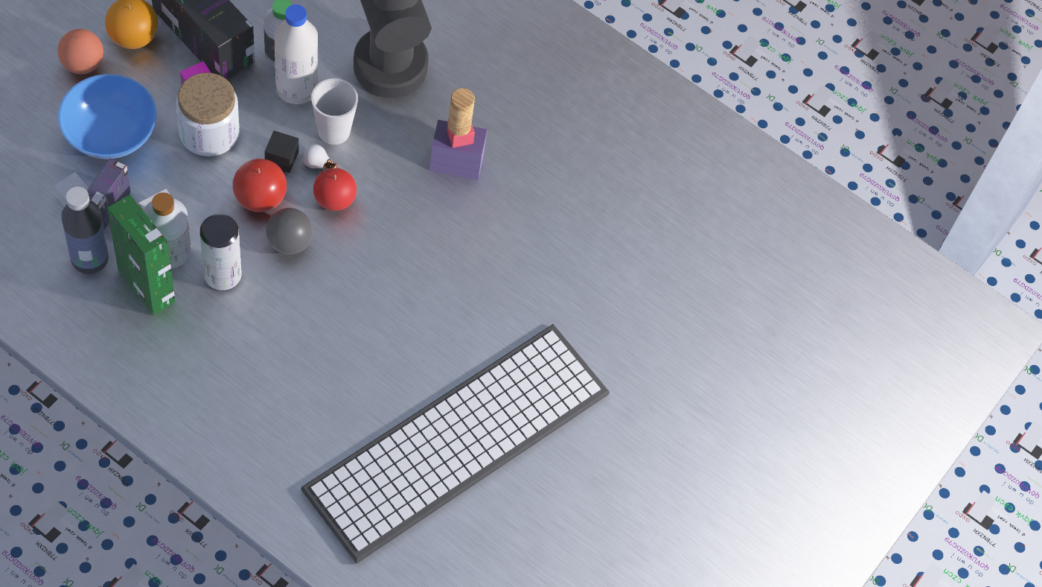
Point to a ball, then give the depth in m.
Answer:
(80,51), 2.981 m

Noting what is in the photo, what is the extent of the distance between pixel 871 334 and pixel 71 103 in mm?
1214

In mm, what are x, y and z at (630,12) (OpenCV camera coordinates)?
(233, -599, 4333)

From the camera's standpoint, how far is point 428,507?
2.750 m

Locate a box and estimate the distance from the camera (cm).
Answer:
(109, 187), 286.6 cm

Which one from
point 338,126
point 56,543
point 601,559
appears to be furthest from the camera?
point 56,543

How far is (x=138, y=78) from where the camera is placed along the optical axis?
3.040 meters

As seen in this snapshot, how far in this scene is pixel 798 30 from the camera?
4350mm

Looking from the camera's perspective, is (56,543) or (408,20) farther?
(56,543)

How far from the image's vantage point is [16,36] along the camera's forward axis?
10.022 feet

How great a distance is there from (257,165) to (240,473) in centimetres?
45.1

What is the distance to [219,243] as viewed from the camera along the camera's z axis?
9.094 feet

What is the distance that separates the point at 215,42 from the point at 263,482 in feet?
2.178

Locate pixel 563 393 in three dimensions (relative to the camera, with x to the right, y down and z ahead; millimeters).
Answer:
(60, 140, 2844)

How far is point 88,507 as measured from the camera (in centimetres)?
370.8

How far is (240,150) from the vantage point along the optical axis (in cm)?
299.8

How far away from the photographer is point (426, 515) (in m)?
2.750

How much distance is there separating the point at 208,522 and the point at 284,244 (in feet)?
3.272
